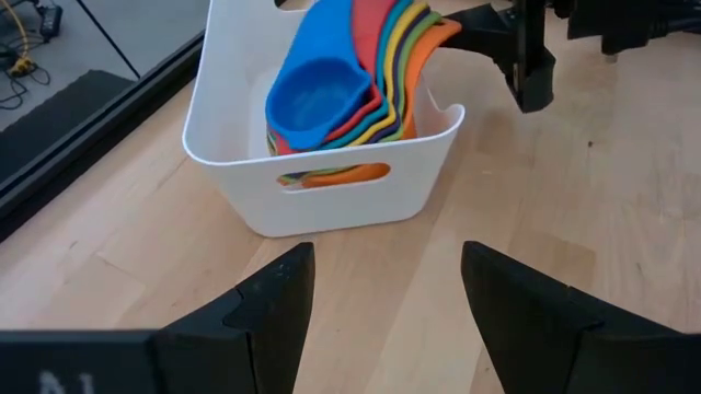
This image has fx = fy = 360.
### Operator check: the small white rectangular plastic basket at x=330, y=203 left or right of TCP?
Left

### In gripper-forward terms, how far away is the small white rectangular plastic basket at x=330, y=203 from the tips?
9.0 cm

